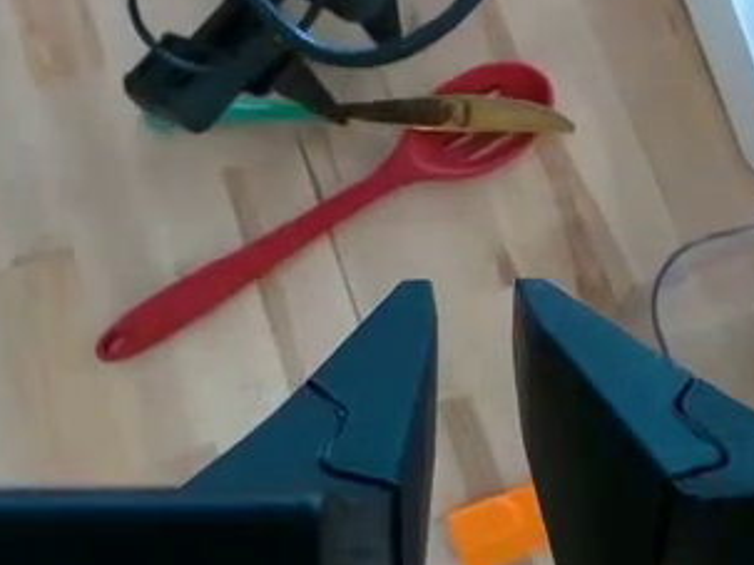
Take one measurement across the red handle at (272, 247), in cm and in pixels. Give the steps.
Physical size ≈ 18.1 cm
Opposite edges: (98, 354), (402, 169)
Apparent size = sqrt((402 - 98)^2 + (354 - 169)^2) = 356 px
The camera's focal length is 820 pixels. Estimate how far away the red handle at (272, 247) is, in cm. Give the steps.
Depth = focal length * physical size / apparent size = 820 * 18.1 / 356 = 41.7 cm
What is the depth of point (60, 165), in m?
0.442
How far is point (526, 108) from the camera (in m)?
0.425
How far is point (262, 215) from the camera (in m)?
0.436
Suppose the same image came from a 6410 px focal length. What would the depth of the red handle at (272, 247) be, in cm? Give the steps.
Depth = focal length * physical size / apparent size = 6410 * 18.1 / 356 = 325.9 cm
